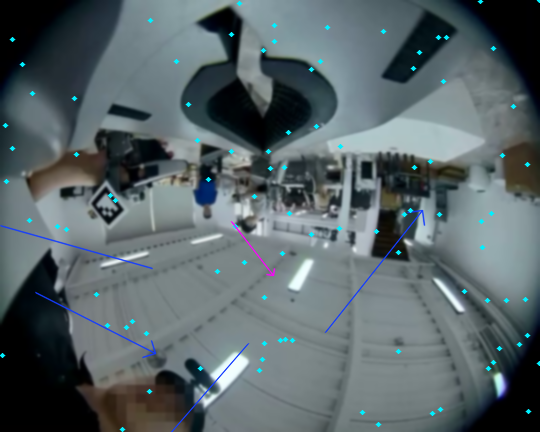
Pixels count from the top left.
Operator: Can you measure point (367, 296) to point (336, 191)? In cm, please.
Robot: 263 cm.
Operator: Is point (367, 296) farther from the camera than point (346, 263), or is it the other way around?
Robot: Point (346, 263).
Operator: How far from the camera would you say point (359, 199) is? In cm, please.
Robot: 304 cm.
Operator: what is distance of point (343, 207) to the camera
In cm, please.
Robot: 315 cm.
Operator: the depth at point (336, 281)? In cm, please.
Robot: 241 cm.
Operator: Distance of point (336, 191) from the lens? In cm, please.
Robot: 324 cm.
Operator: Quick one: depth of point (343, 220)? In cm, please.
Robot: 320 cm.
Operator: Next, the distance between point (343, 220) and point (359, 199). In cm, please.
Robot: 73 cm.
